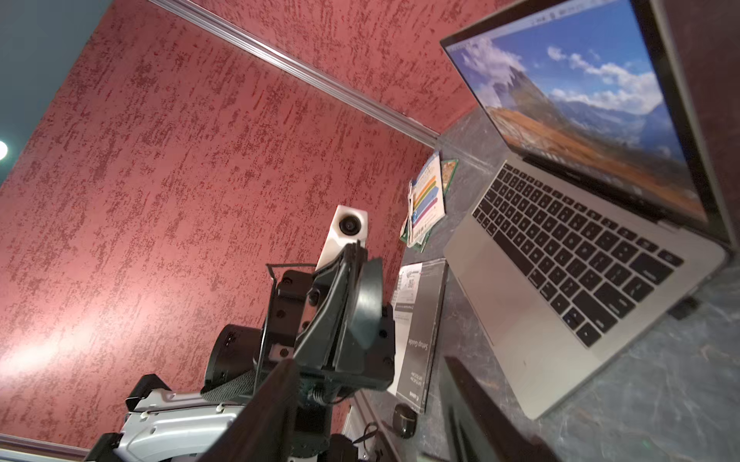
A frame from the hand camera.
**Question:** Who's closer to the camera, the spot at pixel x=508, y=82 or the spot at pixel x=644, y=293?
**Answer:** spot at pixel x=644, y=293

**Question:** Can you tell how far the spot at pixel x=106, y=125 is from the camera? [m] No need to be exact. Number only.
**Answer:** 0.63

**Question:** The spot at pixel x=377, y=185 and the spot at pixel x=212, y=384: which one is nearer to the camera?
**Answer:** spot at pixel x=212, y=384

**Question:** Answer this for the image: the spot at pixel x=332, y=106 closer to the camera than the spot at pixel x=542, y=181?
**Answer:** No

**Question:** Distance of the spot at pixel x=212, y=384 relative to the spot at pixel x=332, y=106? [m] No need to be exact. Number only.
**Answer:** 0.73

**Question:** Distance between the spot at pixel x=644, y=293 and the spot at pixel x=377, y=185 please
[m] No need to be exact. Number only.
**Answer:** 0.65

